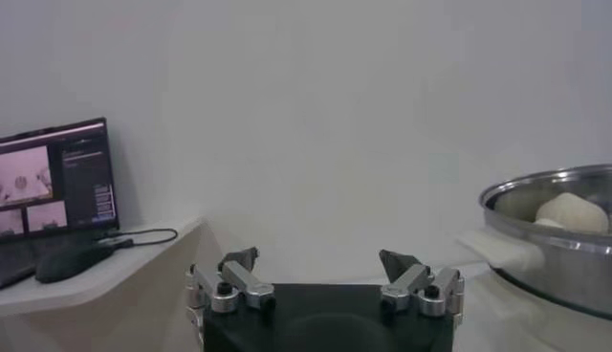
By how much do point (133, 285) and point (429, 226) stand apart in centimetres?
69.9

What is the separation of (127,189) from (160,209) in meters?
0.086

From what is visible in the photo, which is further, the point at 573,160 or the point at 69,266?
the point at 573,160

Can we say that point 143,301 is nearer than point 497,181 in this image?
No

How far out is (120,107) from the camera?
68.6 cm

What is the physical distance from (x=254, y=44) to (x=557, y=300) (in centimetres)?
62.9

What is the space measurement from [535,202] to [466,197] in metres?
0.207

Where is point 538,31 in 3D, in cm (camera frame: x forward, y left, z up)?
(60.0, -44.6, 28.1)

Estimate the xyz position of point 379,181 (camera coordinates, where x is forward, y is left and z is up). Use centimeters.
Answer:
(66.5, -15.1, -0.8)

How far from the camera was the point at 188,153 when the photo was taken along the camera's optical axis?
2.259ft

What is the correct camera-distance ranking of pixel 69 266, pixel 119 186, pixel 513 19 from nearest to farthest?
pixel 69 266, pixel 513 19, pixel 119 186

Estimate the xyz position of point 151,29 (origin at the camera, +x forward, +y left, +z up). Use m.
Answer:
(0.660, 0.330, 0.313)

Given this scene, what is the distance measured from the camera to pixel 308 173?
67.5 cm

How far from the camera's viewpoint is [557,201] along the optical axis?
42.1 centimetres

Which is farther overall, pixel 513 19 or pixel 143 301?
pixel 143 301

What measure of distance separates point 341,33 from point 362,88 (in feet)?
0.388

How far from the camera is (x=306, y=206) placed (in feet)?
2.247

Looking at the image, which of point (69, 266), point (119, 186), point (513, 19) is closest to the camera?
point (69, 266)

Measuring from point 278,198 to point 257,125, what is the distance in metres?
0.162

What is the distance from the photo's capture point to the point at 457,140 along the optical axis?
640 mm

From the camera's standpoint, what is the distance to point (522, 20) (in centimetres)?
60.0

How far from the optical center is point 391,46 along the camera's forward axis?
627 mm

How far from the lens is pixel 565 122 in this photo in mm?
615
